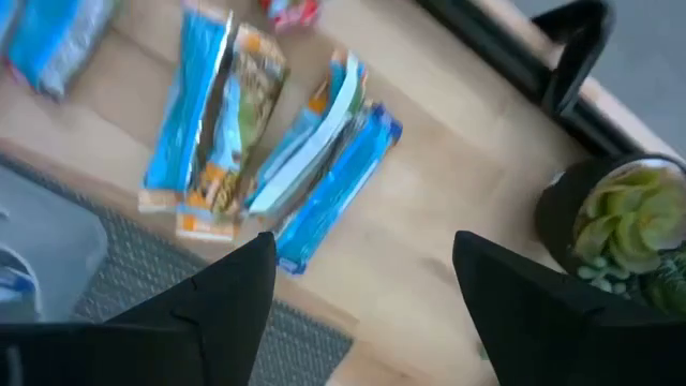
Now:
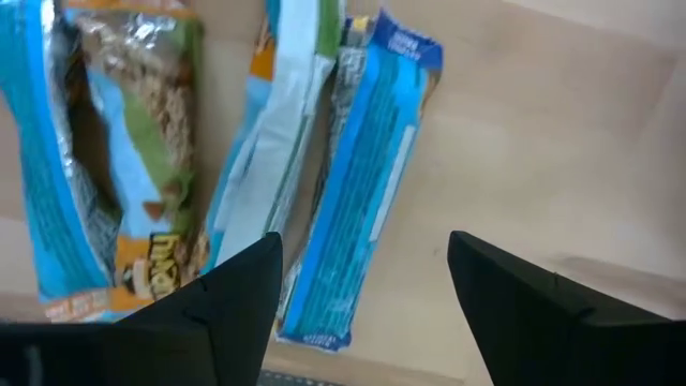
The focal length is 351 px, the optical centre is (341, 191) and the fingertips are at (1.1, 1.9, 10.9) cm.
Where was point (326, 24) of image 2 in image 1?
[356, 98]
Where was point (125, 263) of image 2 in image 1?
[207, 179]
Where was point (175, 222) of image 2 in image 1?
[240, 167]
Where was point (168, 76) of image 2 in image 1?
[268, 92]
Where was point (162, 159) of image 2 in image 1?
[249, 132]
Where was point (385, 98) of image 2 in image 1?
[370, 142]
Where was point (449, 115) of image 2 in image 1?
[396, 162]
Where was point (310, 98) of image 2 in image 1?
[337, 130]
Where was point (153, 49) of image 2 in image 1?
[267, 77]
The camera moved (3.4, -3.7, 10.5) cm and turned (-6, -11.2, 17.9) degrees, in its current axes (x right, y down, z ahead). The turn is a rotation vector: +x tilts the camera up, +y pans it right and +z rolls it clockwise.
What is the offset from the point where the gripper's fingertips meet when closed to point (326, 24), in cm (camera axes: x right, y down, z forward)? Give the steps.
In image 1: (356, 98)
Lens distortion: small
Corrected for the turn = (356, 98) rotated by (6, 11.2, -17.9) degrees = (390, 44)
Parallax in x = 390 - 326 = 64 px
Pixels from centre = 390 - 341 = 49 px
Depth = (focal length * move right - pixels from centre * move ahead) / parallax = (351 * 3.4 - 49 * 10.5) / 64 = (1193.4 - 514.5) / 64 = 678.9 / 64 = 10.6 cm
Right of the camera = (x - centre x) * depth / focal length = (326 - 341) * 10.6 / 351 = -0.5 cm
Down from the camera = (y - centre y) * depth / focal length = (24 - 191) * 10.6 / 351 = -5.0 cm
From the fingertips = (right, down, depth) - fingertips = (-0.5, -5.0, 10.6) - (1.1, 1.9, 10.9) = (-1.6, -6.9, -0.3) cm
Between the fingers? no
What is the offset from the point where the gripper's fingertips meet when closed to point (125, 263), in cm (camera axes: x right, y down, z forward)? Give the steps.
In image 1: (207, 179)
Lens distortion: small
Corrected for the turn = (207, 179) rotated by (6, 11.2, -17.9) degrees = (277, 174)
Parallax in x = 277 - 125 = 152 px
Pixels from centre = 277 - 341 = -64 px
Depth = (focal length * move right - pixels from centre * move ahead) / parallax = (351 * 3.4 - (-64) * 10.5) / 152 = (1193.4 - (-672)) / 152 = 1865.4 / 152 = 12.3 cm
Right of the camera = (x - centre x) * depth / focal length = (125 - 341) * 12.3 / 351 = -7.6 cm
Down from the camera = (y - centre y) * depth / focal length = (263 - 191) * 12.3 / 351 = 2.5 cm
From the fingertips = (right, down, depth) - fingertips = (-7.6, 2.5, 12.3) - (1.1, 1.9, 10.9) = (-8.7, 0.6, 1.4) cm
Between the fingers? no
